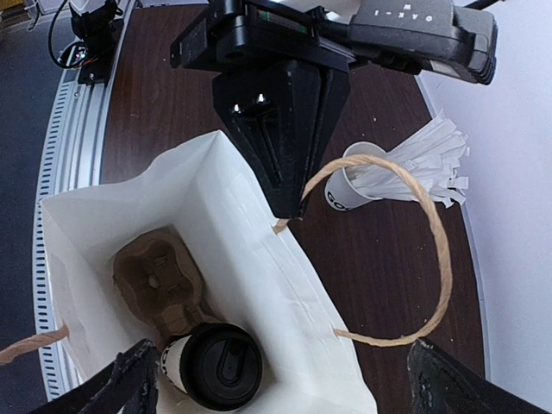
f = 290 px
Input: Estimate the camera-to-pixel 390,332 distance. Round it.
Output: 18 inches
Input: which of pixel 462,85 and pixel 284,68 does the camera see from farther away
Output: pixel 462,85
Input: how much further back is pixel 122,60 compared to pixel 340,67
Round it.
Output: 14 inches
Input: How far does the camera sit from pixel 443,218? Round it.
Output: 21 inches
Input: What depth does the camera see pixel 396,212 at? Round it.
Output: 20 inches
